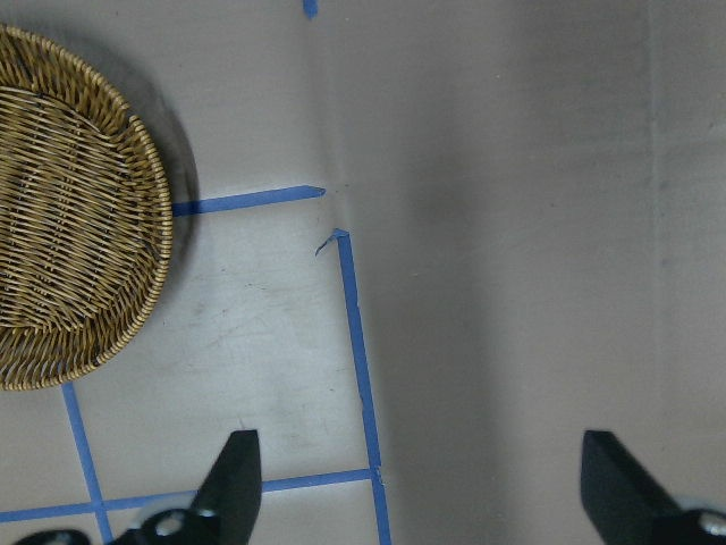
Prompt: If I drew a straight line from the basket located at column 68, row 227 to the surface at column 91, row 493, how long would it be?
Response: ~8.7 in

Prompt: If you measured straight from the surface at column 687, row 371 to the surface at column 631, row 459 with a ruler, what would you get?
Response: ~13.9 in

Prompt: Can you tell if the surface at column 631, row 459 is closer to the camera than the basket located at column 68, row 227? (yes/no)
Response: Yes

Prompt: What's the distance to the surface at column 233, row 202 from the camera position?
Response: ~15.4 in

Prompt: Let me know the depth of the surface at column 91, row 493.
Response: ~17.1 in

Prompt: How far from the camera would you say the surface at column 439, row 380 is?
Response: ~16.5 in

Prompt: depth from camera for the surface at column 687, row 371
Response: ~16.6 in

